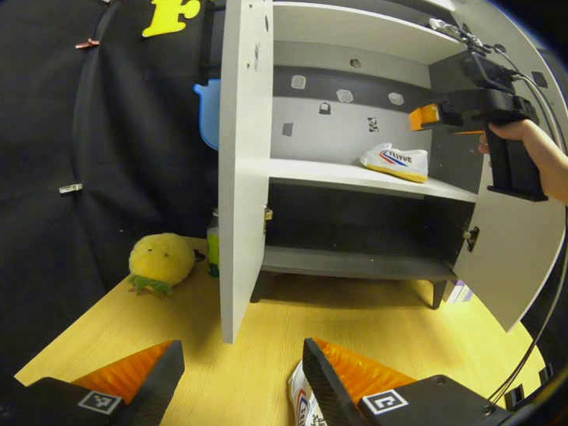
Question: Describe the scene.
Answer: An open cabinet with a white and grey interior stands on a light wood surface, with a white shoe on its shelf and another shoe in front, partly hidden by the gripper. A round yellow plush toy sits to the left near a black cloth backdrop. On the right, a hand holds a black device with an orange tip.

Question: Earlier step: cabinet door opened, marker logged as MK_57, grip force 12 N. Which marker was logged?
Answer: The logged marker was MK_57.

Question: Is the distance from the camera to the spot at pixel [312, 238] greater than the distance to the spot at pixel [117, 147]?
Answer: no

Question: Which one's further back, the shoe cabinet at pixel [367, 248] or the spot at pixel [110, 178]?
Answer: the spot at pixel [110, 178]

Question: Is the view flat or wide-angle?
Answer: Wide-angle, with curved edges

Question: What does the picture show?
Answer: A gripper's view of an open cabinet holding a white shoe, with a second shoe on the surface in front and a hand-held device at the right.

